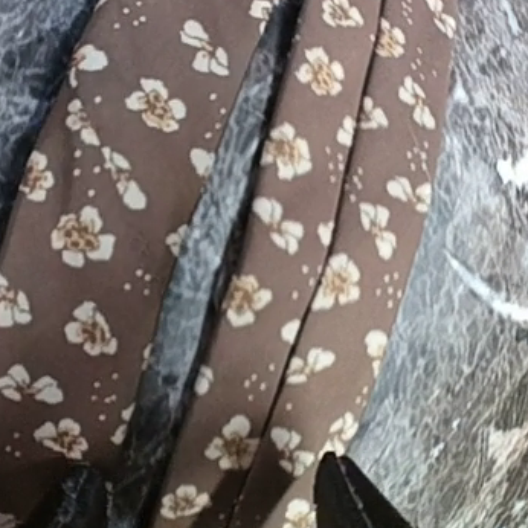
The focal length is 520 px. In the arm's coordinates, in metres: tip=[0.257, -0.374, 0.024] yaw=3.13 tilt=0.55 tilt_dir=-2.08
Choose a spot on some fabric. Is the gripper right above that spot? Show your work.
Fabric: at (118, 167)
Going straight down, the gripper lands at: (203, 473)
Offset right in the image: about -0.016 m
Offset up in the image: about 0.062 m
Image right, in the arm's axes = (cos(yaw), sin(yaw)) = (cos(3.13), sin(3.13)) = (-1.000, 0.012)
Image up, in the arm's axes = (-sin(yaw), cos(yaw)) = (-0.012, -1.000)
Move = offset right * image right + offset up * image up = -0.016 * (-1.000, 0.012) + 0.062 * (-0.012, -1.000) = (0.015, -0.062) m
New position = tip + move = (0.257, -0.374) + (0.015, -0.062) = (0.272, -0.436) m
Distance to move = sqrt(0.015^2 + (-0.062)^2) = 0.064 m
Lined up (within 0.02 m)? 0.064 >= 0.02, so no
